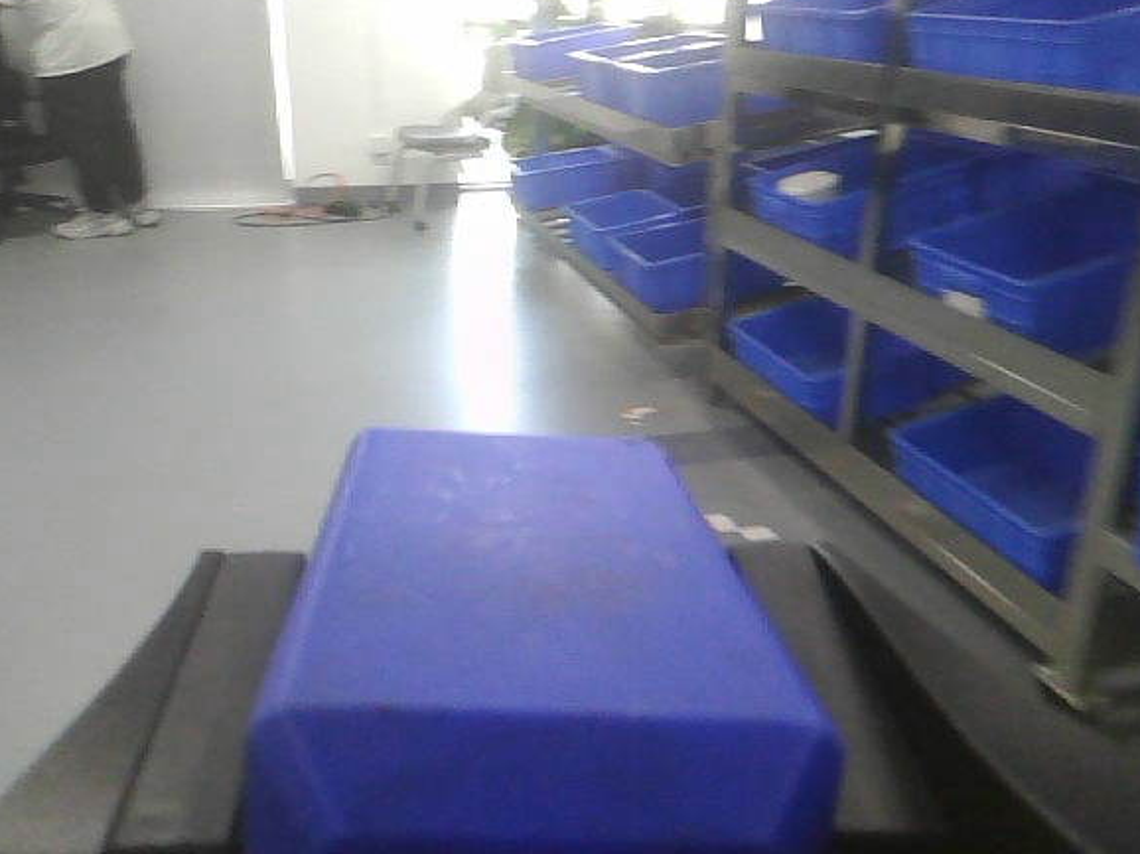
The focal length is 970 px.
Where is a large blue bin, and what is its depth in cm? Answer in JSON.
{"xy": [527, 657], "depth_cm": 7.6}
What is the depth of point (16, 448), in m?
2.424
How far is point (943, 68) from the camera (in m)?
1.675
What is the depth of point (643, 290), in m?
2.784
